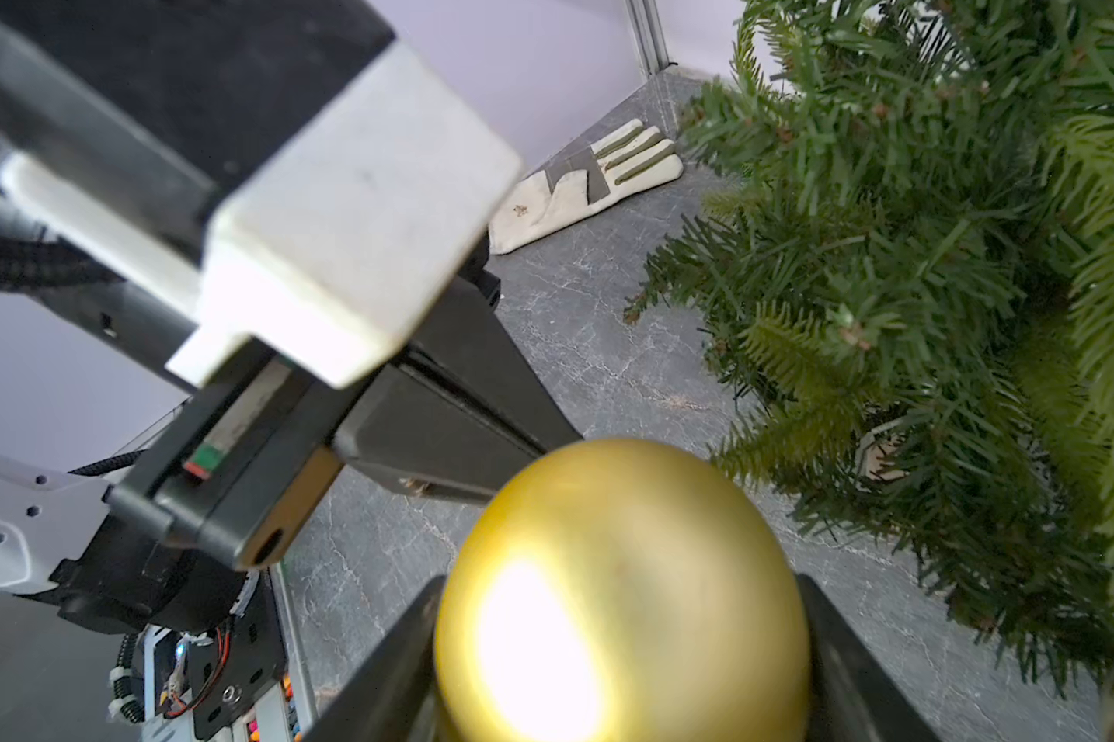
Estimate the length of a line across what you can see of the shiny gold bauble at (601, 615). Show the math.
Physical size ≈ 5.1 cm
Opposite edges: (438, 615), (803, 615)
Size in pixels = 803 - 438 = 365 px
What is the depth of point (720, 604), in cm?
6.7
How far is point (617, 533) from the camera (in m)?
0.070
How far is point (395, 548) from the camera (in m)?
0.444
